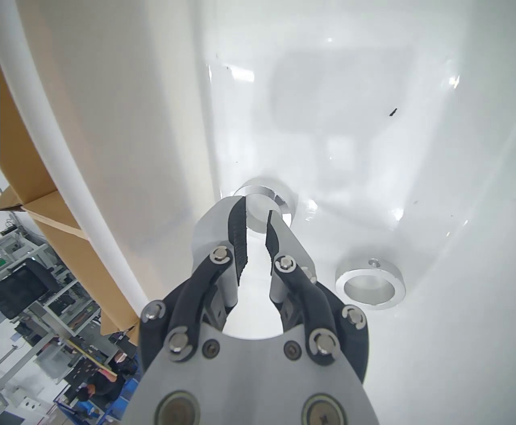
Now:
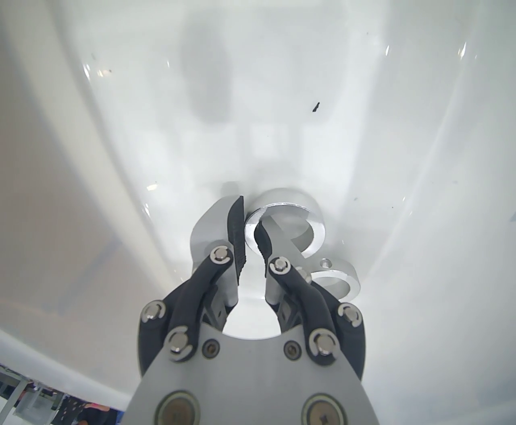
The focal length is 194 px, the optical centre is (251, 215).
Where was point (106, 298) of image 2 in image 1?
[172, 257]
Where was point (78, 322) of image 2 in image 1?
[150, 268]
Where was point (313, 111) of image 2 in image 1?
[390, 115]
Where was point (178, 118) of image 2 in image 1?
[270, 113]
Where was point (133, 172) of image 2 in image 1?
[220, 154]
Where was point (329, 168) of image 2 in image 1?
[395, 169]
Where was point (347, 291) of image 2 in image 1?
[392, 293]
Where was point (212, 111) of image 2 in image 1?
[300, 109]
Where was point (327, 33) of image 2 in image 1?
[410, 54]
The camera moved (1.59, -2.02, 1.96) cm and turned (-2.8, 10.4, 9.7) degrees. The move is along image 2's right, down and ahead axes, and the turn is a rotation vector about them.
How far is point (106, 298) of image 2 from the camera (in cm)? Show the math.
Match in image 1: (172, 257)
Lens distortion: too large to triangulate
Estimated depth ≈ 14.6 cm
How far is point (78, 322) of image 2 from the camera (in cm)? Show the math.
Match in image 1: (150, 268)
Lens distortion: too large to triangulate
Estimated depth ≈ 12.1 cm
